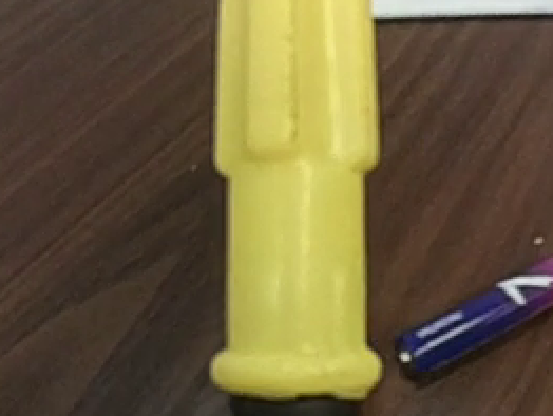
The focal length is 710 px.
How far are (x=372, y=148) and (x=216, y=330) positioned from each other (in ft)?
0.30

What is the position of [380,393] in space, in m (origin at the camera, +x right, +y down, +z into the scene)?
(0.022, 0.039, 0.146)

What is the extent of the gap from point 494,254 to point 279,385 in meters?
0.11

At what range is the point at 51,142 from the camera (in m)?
0.21

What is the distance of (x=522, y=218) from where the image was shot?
0.17m

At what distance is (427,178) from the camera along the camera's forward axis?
0.603ft

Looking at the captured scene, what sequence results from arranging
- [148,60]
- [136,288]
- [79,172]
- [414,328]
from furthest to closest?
[148,60]
[79,172]
[136,288]
[414,328]

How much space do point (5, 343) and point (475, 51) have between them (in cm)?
16.2

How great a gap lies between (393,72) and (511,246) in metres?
0.07

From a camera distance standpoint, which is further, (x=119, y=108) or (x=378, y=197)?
(x=119, y=108)

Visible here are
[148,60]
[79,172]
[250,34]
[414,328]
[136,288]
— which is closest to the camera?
[250,34]

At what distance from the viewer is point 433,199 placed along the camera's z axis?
0.587ft

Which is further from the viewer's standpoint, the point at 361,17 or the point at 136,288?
the point at 136,288

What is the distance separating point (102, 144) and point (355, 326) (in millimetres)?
144

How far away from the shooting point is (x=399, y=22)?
9.04 inches

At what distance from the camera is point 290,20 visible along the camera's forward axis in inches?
3.07

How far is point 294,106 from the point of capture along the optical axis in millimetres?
77

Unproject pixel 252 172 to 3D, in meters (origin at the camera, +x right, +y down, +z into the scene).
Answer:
(-0.003, -0.004, 0.078)

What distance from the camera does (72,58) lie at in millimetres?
235

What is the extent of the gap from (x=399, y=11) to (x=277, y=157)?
0.17 m

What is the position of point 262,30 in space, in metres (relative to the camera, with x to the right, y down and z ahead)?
(-0.002, -0.020, 0.078)

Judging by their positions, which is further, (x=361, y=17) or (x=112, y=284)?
(x=112, y=284)

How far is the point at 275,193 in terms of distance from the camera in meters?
0.08
